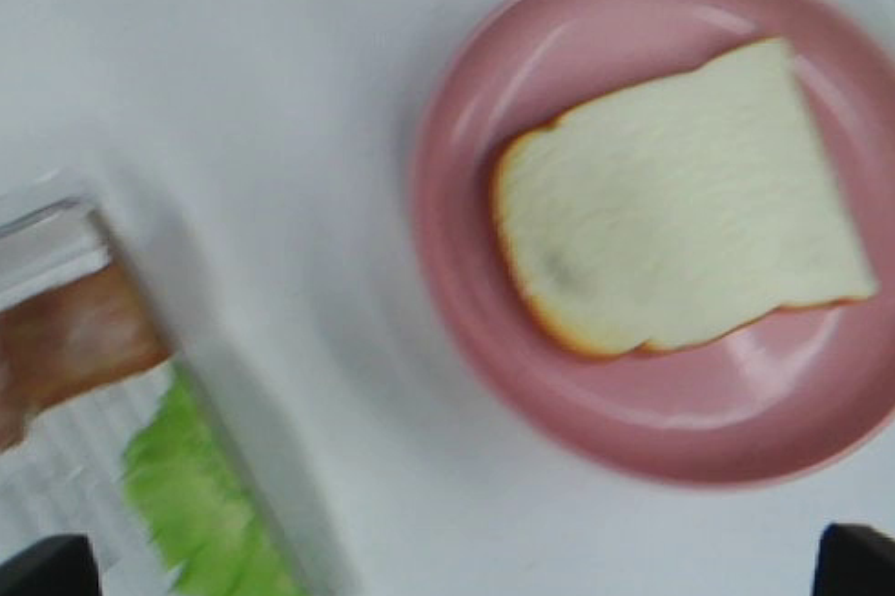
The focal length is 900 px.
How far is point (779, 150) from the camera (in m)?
0.337
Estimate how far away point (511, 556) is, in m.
0.355
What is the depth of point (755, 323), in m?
0.356
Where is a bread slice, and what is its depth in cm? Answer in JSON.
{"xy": [671, 214], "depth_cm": 33.0}
